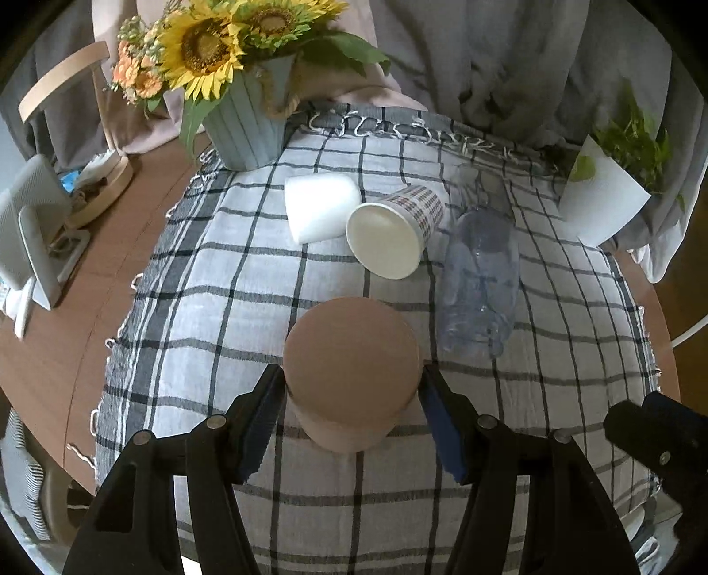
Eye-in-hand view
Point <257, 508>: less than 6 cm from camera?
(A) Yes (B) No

B

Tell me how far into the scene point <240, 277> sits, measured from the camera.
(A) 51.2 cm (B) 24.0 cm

B

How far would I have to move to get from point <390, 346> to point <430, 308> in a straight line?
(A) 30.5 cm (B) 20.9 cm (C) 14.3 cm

C

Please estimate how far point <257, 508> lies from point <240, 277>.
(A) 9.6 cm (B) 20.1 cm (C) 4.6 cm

B

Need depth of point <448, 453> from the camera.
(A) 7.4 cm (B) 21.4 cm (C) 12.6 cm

A

